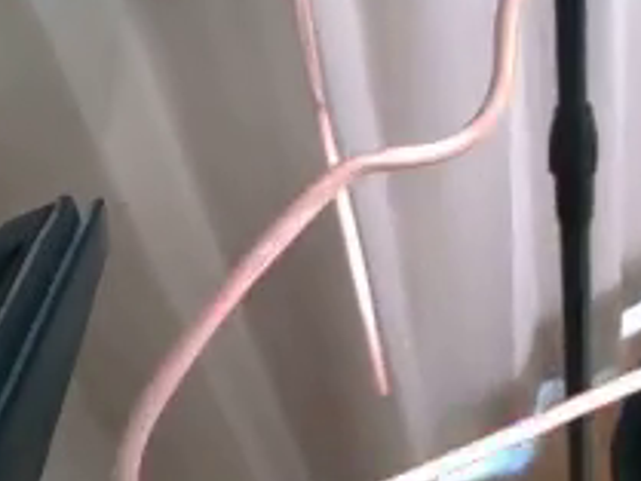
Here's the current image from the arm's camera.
The z-distance from the camera to the spot at pixel (458, 384) is one hundred thirty-four centimetres.
Seen from the camera, the spot at pixel (486, 375) lies at a depth of one hundred thirty-four centimetres.
Seen from the camera, the spot at pixel (630, 114) lies at a depth of one hundred twenty-six centimetres.
The depth of the spot at pixel (418, 71) is one hundred one centimetres.
Seen from the camera, the spot at pixel (341, 451) lies at a depth of one hundred twenty centimetres.
The z-distance from the camera to the spot at pixel (308, 353) is one hundred nine centimetres.
The segment joining the spot at pixel (308, 353) and the spot at pixel (418, 71) has a length of thirty-two centimetres.
